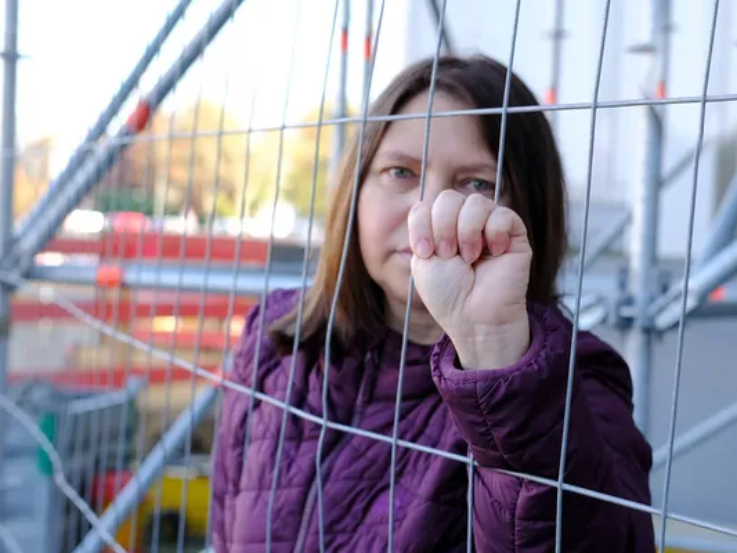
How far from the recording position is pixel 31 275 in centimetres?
282

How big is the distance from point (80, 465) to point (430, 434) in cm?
212

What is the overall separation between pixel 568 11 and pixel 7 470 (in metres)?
2.98

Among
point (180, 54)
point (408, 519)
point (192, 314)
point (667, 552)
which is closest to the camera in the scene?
point (408, 519)

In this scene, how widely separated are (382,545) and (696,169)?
625 millimetres

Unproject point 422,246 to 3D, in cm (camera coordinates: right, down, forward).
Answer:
(5, -3, 93)

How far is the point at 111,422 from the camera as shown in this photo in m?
3.12

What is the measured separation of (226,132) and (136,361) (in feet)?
12.9

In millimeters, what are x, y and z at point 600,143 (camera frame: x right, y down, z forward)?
(976, -561, 4198)

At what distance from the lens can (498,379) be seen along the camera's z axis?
2.86 feet

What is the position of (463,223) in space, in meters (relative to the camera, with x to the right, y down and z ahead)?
(0.09, -0.05, 0.89)

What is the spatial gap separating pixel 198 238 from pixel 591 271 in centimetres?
167

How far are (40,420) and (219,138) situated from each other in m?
1.46

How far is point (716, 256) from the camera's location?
2022 millimetres

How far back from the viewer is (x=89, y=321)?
7.20ft

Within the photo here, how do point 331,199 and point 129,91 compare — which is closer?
point 331,199

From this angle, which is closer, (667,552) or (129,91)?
(129,91)

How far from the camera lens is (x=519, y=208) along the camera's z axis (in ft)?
4.05

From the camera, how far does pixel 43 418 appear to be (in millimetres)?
2801

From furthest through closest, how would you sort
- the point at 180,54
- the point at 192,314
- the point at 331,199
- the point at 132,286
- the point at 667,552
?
the point at 192,314 > the point at 667,552 > the point at 132,286 > the point at 180,54 > the point at 331,199

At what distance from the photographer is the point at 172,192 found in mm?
3120

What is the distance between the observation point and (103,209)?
8.72 feet

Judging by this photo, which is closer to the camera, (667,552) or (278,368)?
(278,368)
